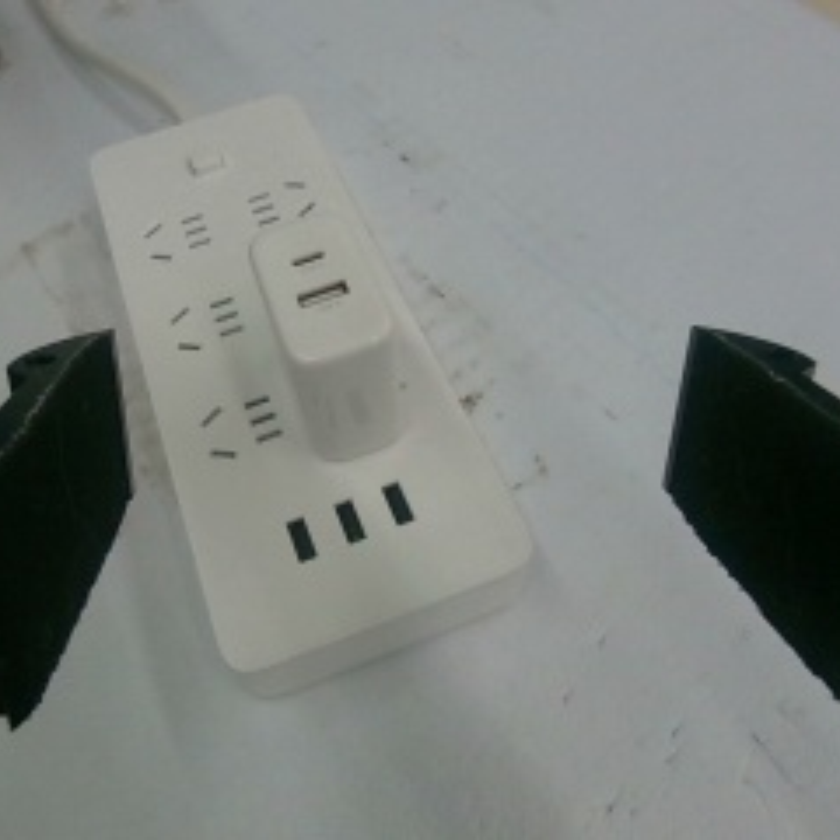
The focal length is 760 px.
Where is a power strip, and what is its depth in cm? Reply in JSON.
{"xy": [358, 530], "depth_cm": 20.4}
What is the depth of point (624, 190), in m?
0.301
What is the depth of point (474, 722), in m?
0.204
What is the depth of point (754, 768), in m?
0.192
